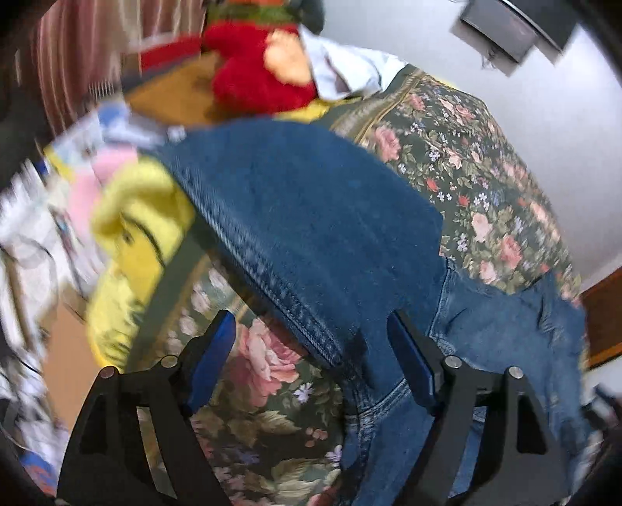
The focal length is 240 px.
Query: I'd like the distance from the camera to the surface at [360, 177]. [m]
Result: That's 0.191 m.
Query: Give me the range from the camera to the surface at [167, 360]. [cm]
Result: The camera is 6.7 cm from the surface at [167, 360].
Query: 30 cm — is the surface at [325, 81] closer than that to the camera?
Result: no
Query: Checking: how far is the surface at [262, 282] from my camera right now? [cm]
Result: Around 12.4 cm.
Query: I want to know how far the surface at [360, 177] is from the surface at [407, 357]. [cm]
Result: Straight line: 14.9 cm.
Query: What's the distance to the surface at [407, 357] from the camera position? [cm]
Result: It's 8.5 cm away.
